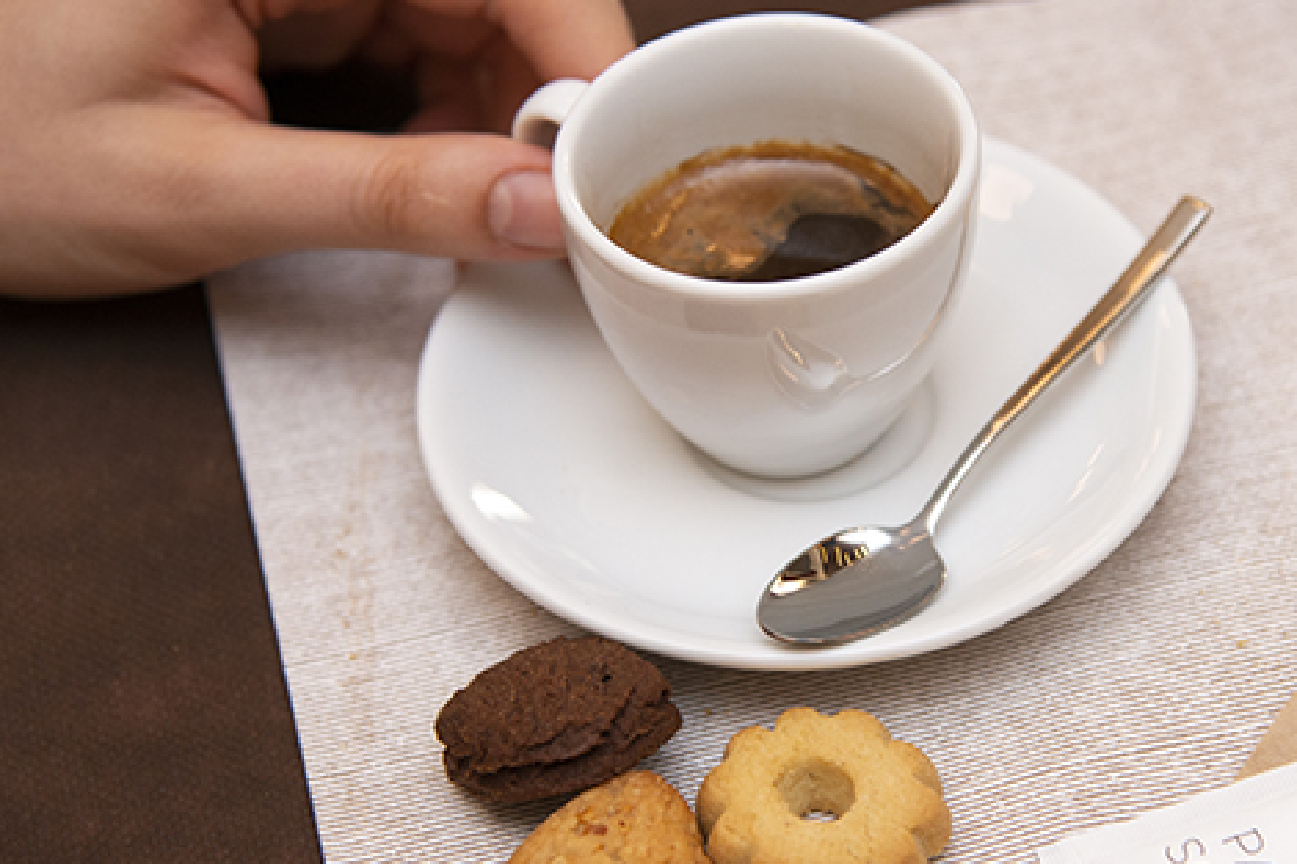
Query: Please work out how wide the chocolate cookie at 556,721 is. Report lengths in centimetres.
Result: Something like 2.3cm.
Query: For the white espresso cup at 779,329, is its width over 10cm?
Result: no
Query: What is the longest measurement of the chocolate cookie at 556,721 in centimetres?
Result: Probably 3.4cm.
Query: What's the distance between the chocolate cookie at 556,721 and the woven beige placemat at 1008,710 in centimetres?
Result: Best guess: 7.1cm.
Query: The white espresso cup at 779,329 is how far from the camera in centimetres?
Result: Roughly 34.1cm from the viewpoint.
